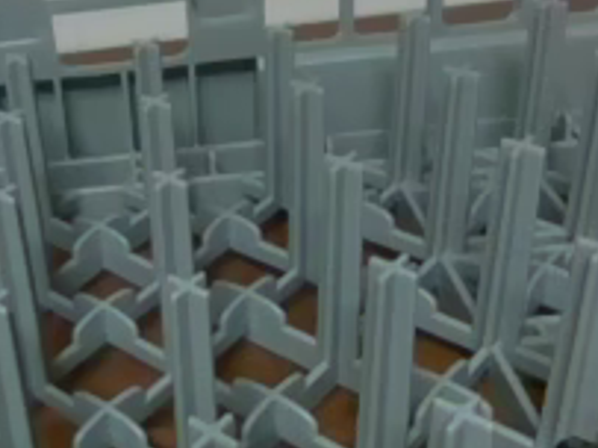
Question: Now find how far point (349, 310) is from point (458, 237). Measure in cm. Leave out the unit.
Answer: 7.8

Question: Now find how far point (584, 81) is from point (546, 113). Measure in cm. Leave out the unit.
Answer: 2.6

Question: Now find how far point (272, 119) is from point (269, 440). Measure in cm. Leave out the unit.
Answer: 16.5

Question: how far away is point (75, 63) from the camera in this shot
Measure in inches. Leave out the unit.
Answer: 17.7

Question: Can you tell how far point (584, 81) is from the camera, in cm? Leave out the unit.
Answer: 44.8

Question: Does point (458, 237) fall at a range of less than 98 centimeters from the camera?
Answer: Yes

